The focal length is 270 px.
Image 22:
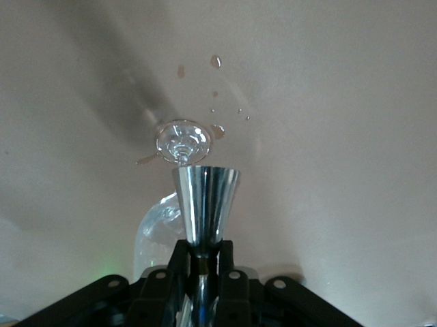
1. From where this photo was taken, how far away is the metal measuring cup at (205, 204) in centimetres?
About 14.1 centimeters.
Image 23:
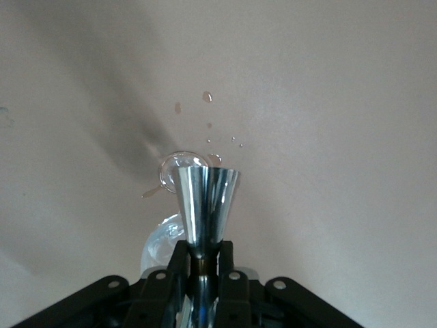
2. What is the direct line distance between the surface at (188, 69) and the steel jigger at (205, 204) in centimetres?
About 19.7 centimeters apart.
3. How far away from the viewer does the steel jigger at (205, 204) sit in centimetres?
Estimated at 14.1 centimeters.
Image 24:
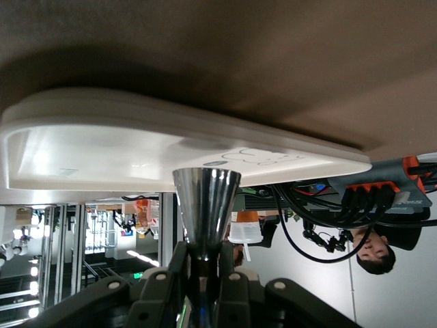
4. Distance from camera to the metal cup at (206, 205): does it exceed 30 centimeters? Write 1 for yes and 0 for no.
0
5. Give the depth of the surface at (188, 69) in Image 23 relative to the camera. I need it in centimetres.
28.8 centimeters or so.
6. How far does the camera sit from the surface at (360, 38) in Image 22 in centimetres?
It's about 26.1 centimeters away.
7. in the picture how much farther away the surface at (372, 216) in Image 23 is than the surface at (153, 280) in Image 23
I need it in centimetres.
The surface at (372, 216) in Image 23 sits 33.0 centimeters further back.
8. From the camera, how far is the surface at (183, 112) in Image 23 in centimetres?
It's about 31.5 centimeters away.
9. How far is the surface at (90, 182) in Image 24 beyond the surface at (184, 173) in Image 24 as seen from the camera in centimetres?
It's 21.9 centimeters deeper.
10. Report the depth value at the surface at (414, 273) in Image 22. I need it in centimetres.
It's 67.6 centimeters away.
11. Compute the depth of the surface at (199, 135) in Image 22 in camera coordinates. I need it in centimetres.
32.6 centimeters or so.
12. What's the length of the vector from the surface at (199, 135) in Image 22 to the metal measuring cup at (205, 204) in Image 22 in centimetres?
The distance is about 19.5 centimeters.
